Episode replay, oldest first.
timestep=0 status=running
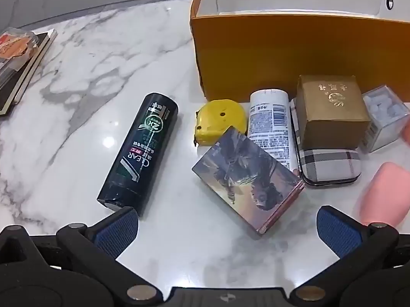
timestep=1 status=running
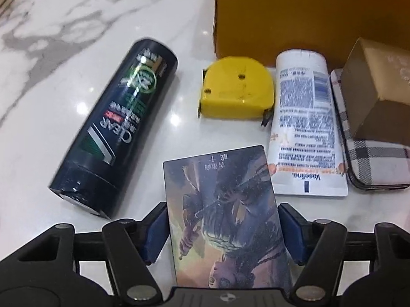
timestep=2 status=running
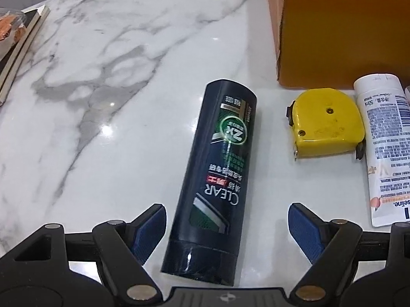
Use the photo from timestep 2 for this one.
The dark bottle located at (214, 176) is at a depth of 0.162 m.
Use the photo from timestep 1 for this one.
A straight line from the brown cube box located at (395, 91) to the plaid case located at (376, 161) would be 0.049 m long.
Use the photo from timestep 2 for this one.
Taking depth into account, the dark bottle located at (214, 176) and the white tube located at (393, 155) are 0.122 m apart.
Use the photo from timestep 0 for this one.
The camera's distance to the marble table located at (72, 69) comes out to 0.412 m.
